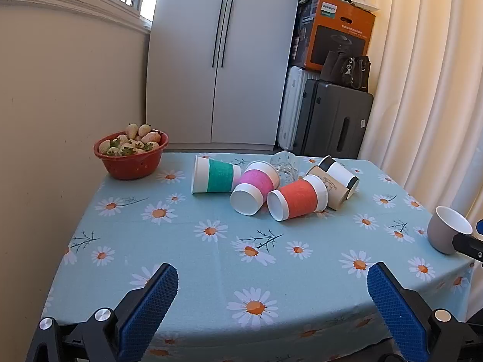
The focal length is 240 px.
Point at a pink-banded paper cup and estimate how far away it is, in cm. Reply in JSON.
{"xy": [258, 179], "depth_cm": 42.0}
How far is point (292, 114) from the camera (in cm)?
160.2
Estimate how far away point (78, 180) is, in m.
0.68
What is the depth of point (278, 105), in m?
1.71
